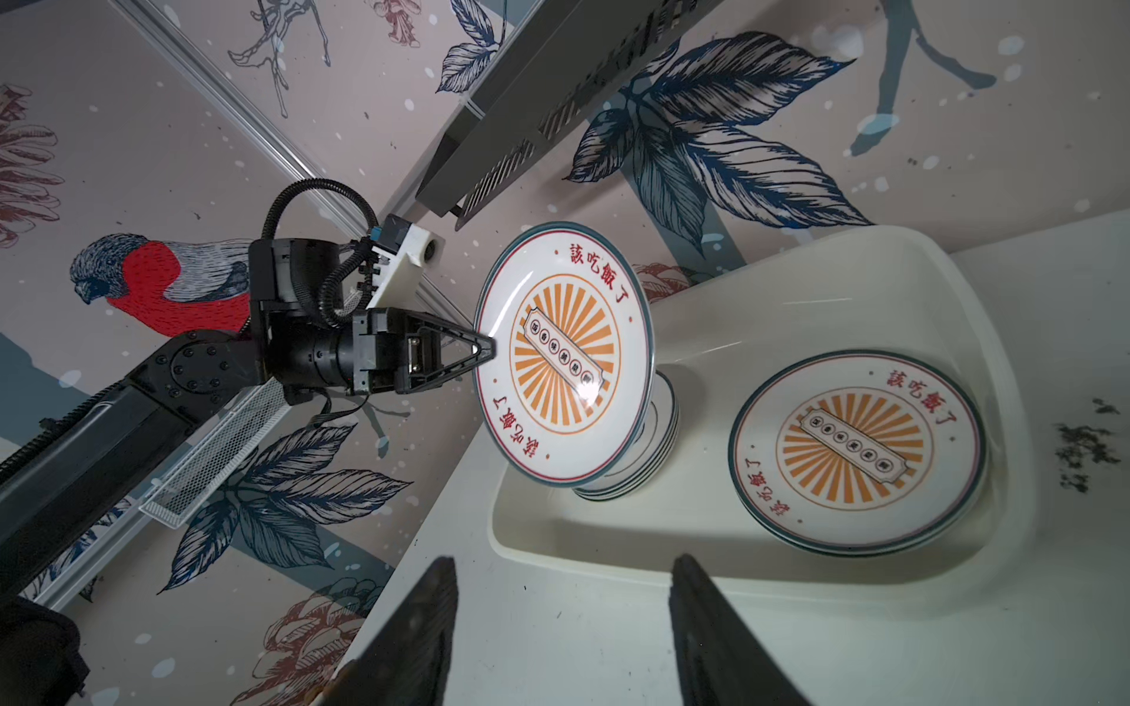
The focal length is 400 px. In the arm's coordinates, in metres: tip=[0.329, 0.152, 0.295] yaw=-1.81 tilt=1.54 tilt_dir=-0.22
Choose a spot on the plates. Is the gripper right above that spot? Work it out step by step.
Plates: pixel (562, 355)
Going straight down, the gripper lands: below the image
Gap right in the image ≈ -0.033 m
Gap up in the image ≈ 0.197 m
Image right, in the arm's axes = (cos(yaw), sin(yaw)) = (cos(-1.81), sin(-1.81)) = (-0.237, -0.972)
Image up, in the arm's axes = (-sin(yaw), cos(yaw)) = (0.972, -0.237)
Move = gap right × image right + gap up × image up = -0.033 × (-0.237, -0.972) + 0.197 × (0.972, -0.237) = (0.199, -0.015) m
Target = tip + move = (0.329, 0.152) + (0.199, -0.015) = (0.528, 0.137) m
Length of the move = √(0.199² + (-0.015)²) = 0.200 m
Lined up (within 0.02 m)? 0.200 ≥ 0.02, so no
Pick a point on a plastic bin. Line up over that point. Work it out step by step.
Plastic bin: pixel (795, 287)
Going straight down, the gripper lands: below the image
Gap right in the image ≈ 0.166 m
Gap up in the image ≈ 0.351 m
Image right, in the arm's axes = (cos(yaw), sin(yaw)) = (cos(-1.81), sin(-1.81)) = (-0.237, -0.972)
Image up, in the arm's axes = (-sin(yaw), cos(yaw)) = (0.972, -0.237)
Move = gap right × image right + gap up × image up = 0.166 × (-0.237, -0.972) + 0.351 × (0.972, -0.237) = (0.302, -0.245) m
Target = tip + move = (0.329, 0.152) + (0.302, -0.245) = (0.631, -0.093) m
Length of the move = √(0.302² + (-0.245)²) = 0.389 m
Lined up to begin with (within 0.02 m)? 0.389 ≥ 0.02, so no
